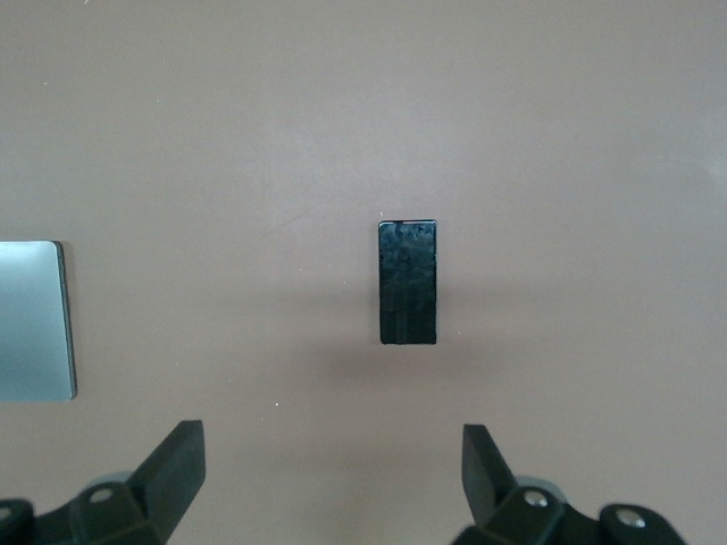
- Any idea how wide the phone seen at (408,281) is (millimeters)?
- Somewhere near 70 millimeters.
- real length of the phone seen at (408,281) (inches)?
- Maybe 6.1 inches.
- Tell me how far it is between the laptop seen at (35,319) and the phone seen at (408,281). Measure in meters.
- It's about 0.481 meters.
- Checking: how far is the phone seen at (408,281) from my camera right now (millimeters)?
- Around 554 millimeters.
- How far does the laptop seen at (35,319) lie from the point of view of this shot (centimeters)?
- That's 56.0 centimeters.
